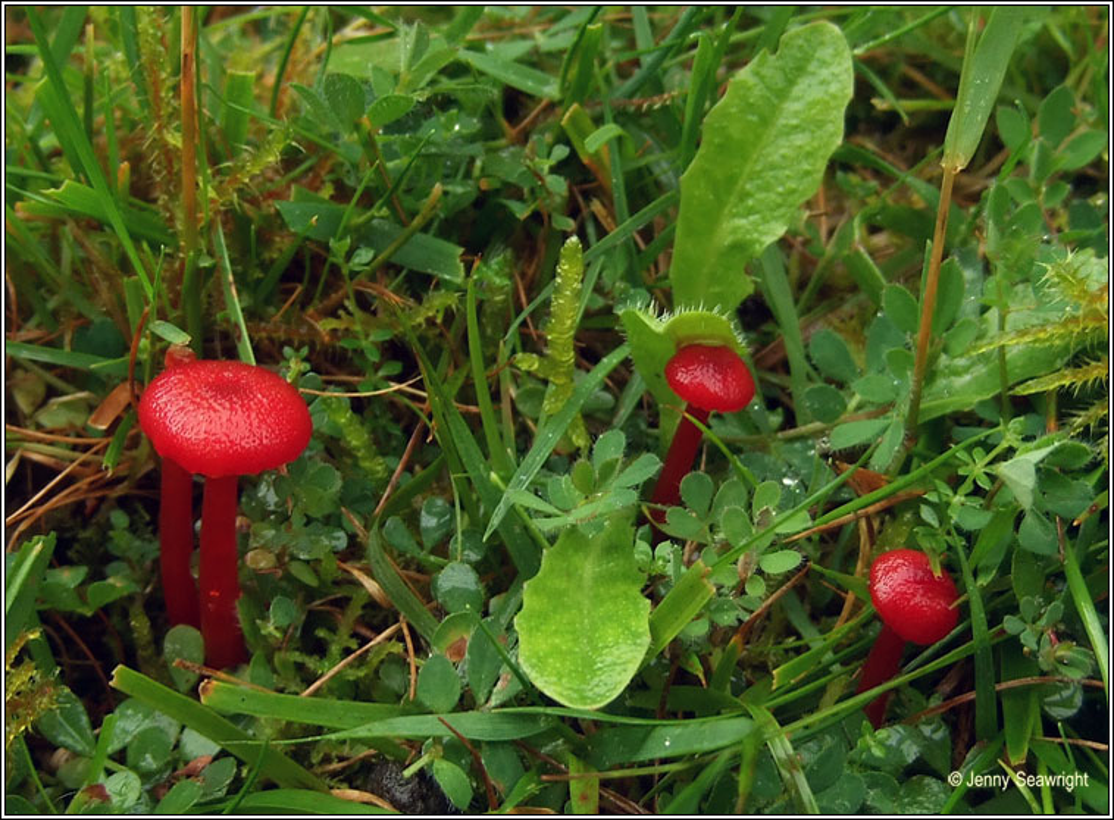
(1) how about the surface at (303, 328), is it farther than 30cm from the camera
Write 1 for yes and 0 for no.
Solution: 0
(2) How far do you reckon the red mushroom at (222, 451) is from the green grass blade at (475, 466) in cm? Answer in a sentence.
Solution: The distance is about 3.2cm.
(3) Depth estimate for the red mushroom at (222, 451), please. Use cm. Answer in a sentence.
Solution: It's 16.7cm away.
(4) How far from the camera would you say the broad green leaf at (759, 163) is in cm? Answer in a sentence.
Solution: It's 19.2cm away.
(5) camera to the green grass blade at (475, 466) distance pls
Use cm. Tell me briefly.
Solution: Somewhere near 18.5cm.
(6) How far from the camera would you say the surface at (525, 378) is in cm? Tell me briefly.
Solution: Around 20.1cm.
